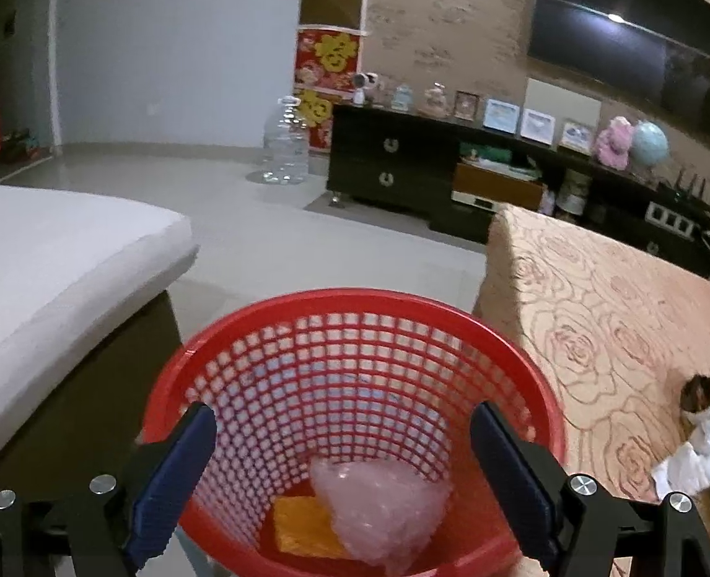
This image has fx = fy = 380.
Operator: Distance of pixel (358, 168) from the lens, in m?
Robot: 1.475m
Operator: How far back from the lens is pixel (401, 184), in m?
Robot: 1.467m
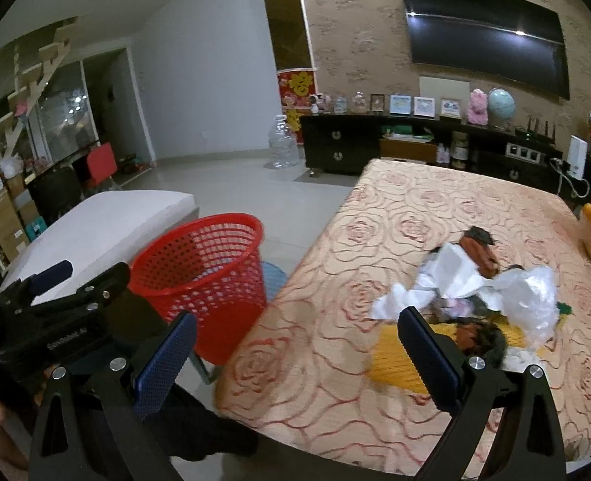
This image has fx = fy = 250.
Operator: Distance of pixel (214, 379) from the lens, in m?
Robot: 0.602m
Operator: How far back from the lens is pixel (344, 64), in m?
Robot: 1.493m
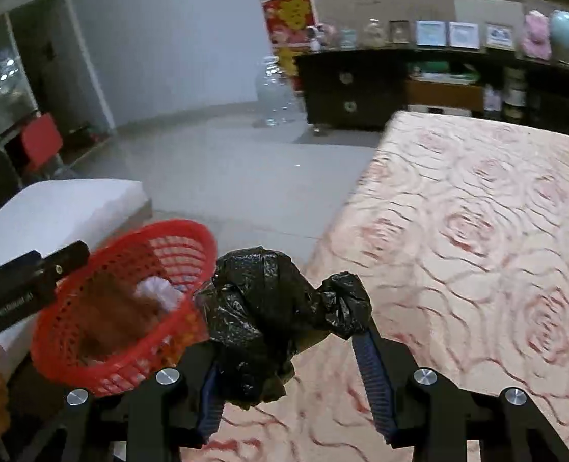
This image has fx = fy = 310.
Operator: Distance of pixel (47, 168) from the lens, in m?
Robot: 2.125m
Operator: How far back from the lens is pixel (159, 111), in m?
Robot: 2.719m
